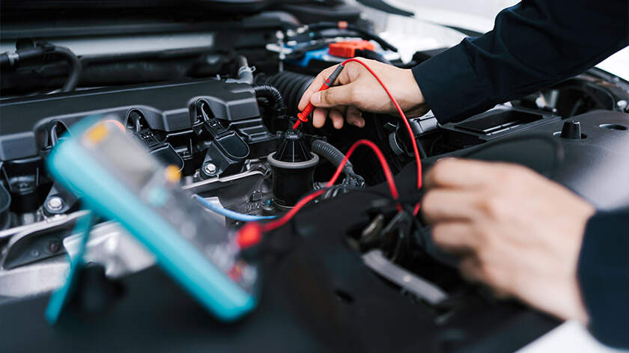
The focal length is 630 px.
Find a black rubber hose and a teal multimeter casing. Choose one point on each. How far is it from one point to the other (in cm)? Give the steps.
Black rubber hose: at (336, 160), depth ~ 77.1 cm
Teal multimeter casing: at (155, 214), depth ~ 43.0 cm
Gap across the image ~ 14.3 cm
Depth gap = 77.1 - 43.0 = 34.1 cm
Total distance = sqrt(gap across the image**2 + depth gap**2) = sqrt(14.3**2 + 34.1**2) = 37.0 cm
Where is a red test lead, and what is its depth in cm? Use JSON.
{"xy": [323, 87], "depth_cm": 80.3}
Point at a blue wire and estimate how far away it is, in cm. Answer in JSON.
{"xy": [231, 212], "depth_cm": 67.2}
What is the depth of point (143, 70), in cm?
101.2
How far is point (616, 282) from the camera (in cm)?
47.7
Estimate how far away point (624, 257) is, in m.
0.482
